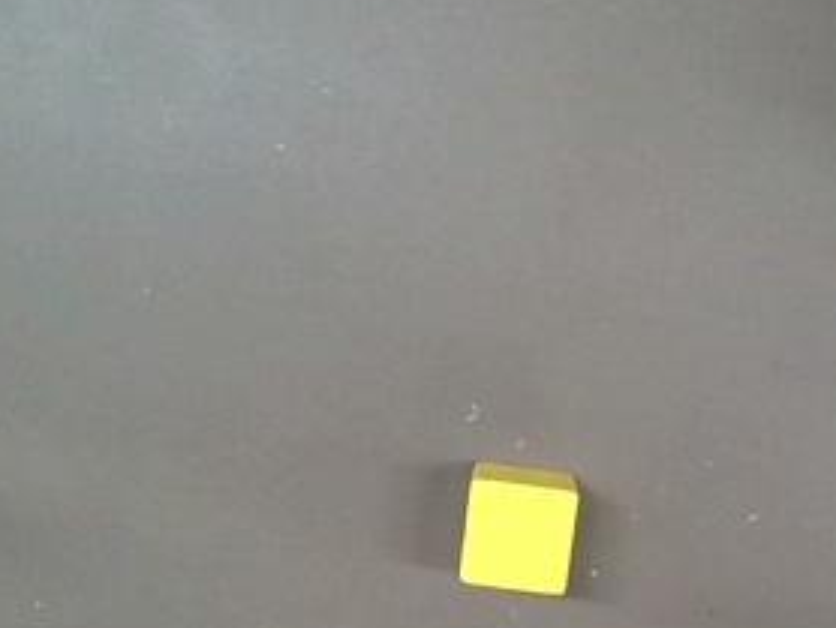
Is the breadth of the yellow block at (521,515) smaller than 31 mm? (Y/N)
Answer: N.
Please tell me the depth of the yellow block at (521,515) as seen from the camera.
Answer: 0.535 m.
